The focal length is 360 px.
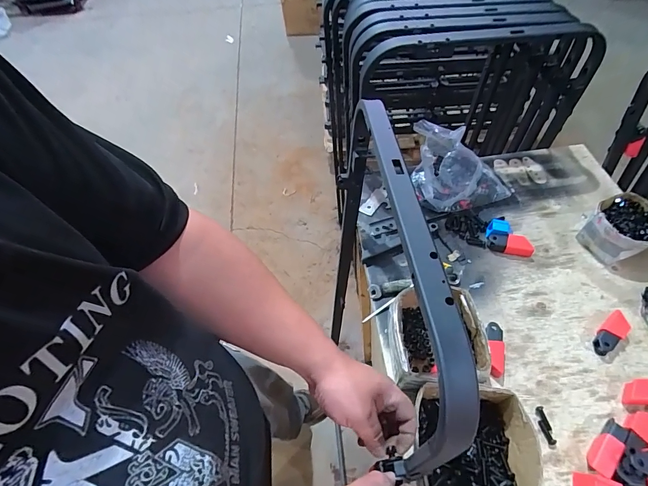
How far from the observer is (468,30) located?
2.165 ft

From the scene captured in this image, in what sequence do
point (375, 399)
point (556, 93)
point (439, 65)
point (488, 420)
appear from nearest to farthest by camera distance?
point (375, 399) → point (488, 420) → point (556, 93) → point (439, 65)

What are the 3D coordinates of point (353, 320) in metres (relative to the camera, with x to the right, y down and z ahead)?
(0.131, 0.328, 1.536)

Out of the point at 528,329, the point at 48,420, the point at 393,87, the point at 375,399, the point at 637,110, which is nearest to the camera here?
the point at 48,420

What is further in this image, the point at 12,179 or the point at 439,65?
the point at 439,65

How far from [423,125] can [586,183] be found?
0.414m

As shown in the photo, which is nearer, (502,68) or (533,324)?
(533,324)

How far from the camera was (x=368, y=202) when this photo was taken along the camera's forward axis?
2.698 ft

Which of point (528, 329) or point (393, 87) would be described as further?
point (393, 87)

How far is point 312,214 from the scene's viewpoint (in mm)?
1832

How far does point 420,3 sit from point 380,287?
2.046ft

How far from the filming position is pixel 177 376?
28.8 centimetres

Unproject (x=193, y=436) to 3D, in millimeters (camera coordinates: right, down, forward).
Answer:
(-90, 137, 268)

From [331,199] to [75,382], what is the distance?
164.5 cm

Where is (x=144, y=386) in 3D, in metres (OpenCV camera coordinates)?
(-0.121, 0.098, 0.262)

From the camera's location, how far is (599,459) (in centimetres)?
46.6

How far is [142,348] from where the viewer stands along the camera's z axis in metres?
0.283

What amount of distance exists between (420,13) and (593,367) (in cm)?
73.1

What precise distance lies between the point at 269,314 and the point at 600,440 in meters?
0.500

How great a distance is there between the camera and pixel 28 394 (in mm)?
193

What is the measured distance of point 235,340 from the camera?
414 millimetres

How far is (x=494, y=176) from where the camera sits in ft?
2.667

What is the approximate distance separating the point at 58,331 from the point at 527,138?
109.6 centimetres
